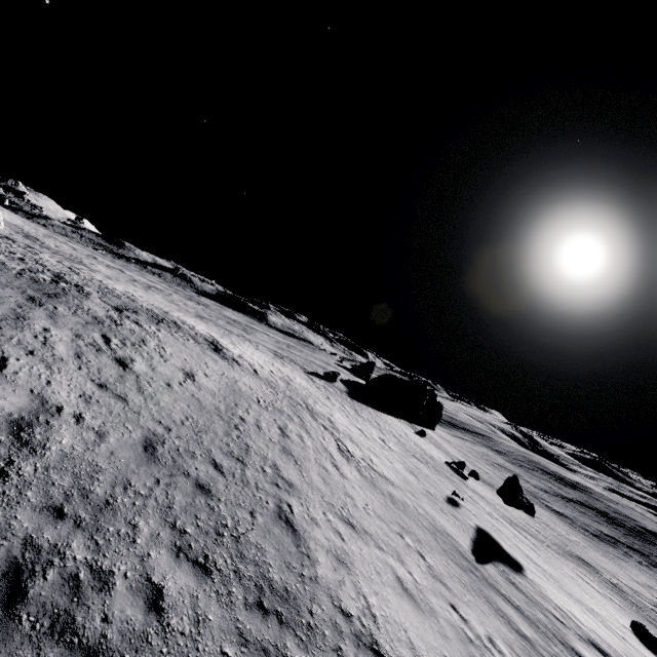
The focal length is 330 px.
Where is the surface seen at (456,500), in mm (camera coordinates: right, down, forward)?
(9459, 12726, 24312)

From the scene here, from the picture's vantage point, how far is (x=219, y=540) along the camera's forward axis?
7199mm

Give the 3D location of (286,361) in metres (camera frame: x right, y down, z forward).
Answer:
(-4.88, 3.91, 38.53)

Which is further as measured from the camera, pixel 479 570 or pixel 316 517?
pixel 479 570

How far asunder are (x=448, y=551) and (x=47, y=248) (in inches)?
2017

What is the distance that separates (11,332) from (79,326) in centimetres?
330

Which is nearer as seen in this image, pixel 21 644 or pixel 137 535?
pixel 21 644

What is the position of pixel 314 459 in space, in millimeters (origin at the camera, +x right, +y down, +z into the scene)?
(-602, 5681, 14258)

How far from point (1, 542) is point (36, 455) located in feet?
6.58

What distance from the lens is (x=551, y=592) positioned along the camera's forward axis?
58.6 feet

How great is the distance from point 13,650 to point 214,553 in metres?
3.22

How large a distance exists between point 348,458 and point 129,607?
1323 cm

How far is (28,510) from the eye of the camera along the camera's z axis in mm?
5629

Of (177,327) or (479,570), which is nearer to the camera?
(479,570)

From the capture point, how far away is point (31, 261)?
20.0m

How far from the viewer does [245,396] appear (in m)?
16.5

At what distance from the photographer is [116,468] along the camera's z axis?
24.4 feet

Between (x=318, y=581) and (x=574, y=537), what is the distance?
175ft

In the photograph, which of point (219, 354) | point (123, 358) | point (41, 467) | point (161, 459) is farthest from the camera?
point (219, 354)

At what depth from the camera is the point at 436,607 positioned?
9695mm

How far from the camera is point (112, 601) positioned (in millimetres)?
5086

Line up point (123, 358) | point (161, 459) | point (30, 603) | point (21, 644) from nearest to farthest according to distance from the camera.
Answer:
point (21, 644)
point (30, 603)
point (161, 459)
point (123, 358)

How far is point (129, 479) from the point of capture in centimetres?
735
